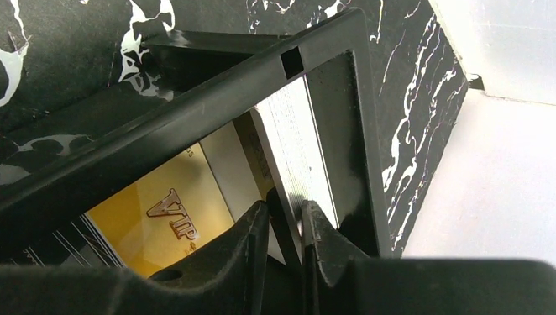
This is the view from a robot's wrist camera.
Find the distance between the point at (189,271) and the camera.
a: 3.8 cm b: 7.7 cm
b: 7.7 cm
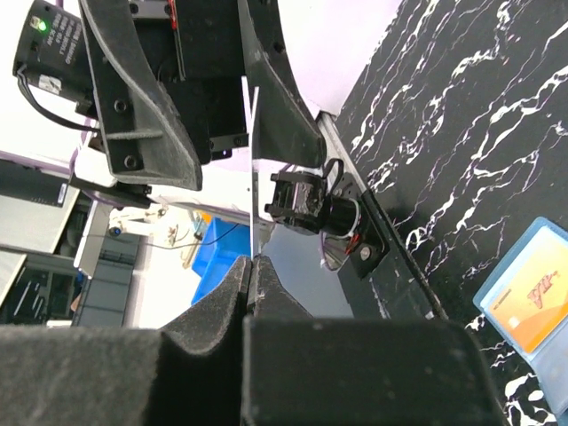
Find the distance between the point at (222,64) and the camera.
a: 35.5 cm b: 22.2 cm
b: 22.2 cm
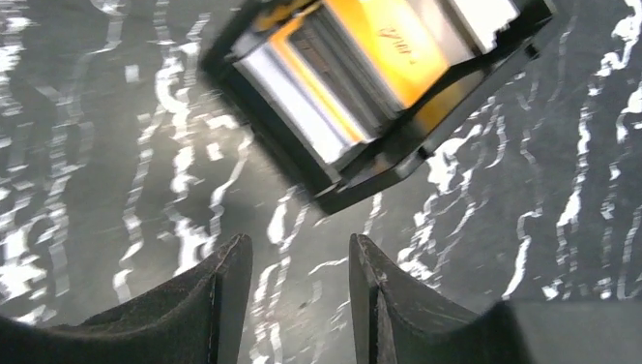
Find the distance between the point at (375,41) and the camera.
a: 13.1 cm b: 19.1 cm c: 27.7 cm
c: 27.7 cm
